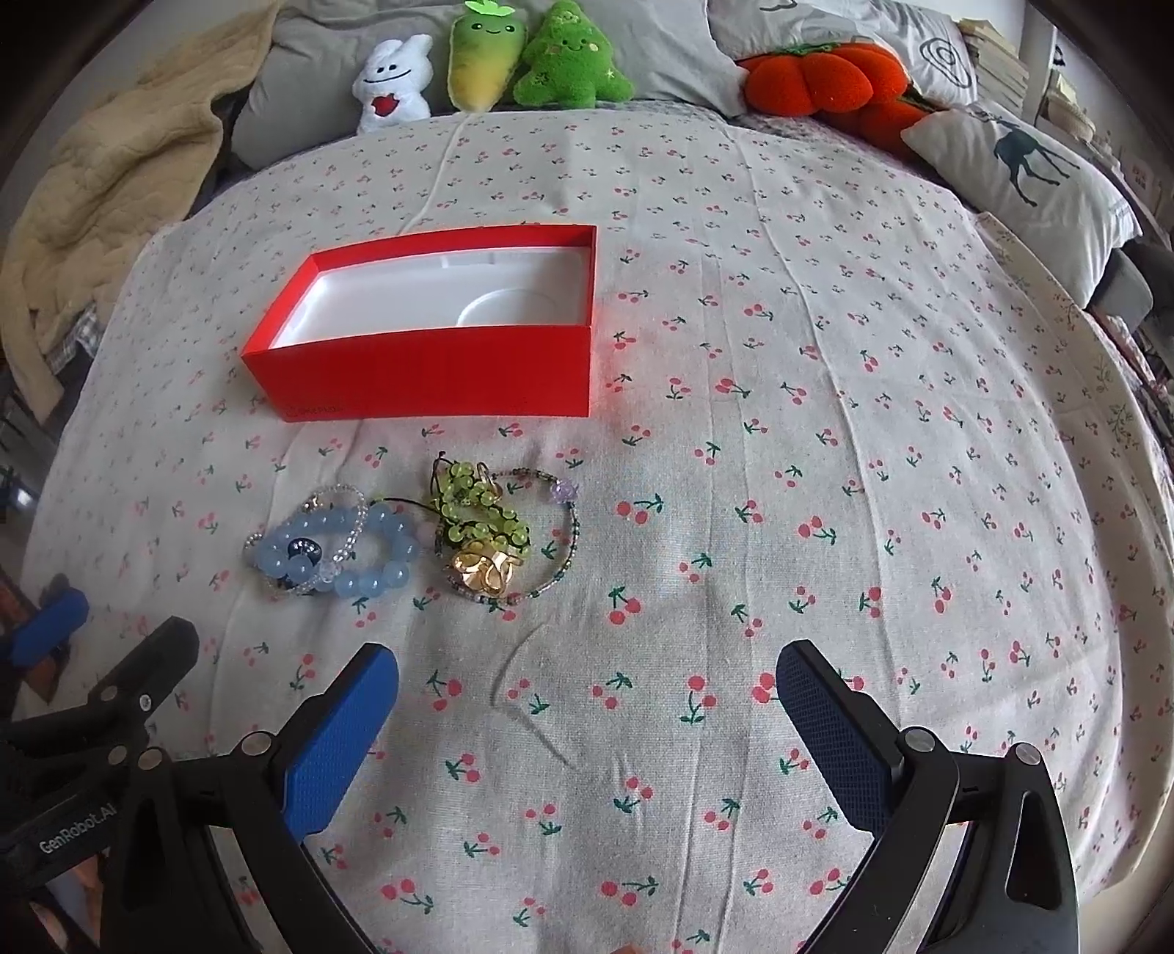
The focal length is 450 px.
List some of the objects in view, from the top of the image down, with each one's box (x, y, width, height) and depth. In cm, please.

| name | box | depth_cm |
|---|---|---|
| red box | [241, 225, 356, 196] | 20.0 |
| thin beaded bracelet | [434, 467, 146, 141] | 19.0 |
| blue bead bracelet | [244, 484, 176, 115] | 16.0 |

